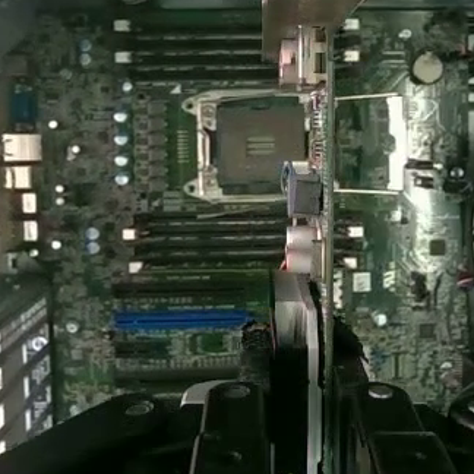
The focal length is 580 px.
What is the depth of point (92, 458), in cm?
8.5
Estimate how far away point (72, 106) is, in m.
0.383
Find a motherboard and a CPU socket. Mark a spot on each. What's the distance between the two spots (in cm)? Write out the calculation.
Motherboard: at (168, 126), depth ~ 38.5 cm
CPU socket: at (250, 130), depth ~ 38.6 cm
Offset in the image plane ~ 5.5 cm
Depth offset = 38.6 - 38.5 = 0.1 cm
Straight-line distance = sqrt(offset in the image plane**2 + depth offset**2) = sqrt(5.5**2 + 0.1**2) = 5.5 cm
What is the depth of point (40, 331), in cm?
36.6
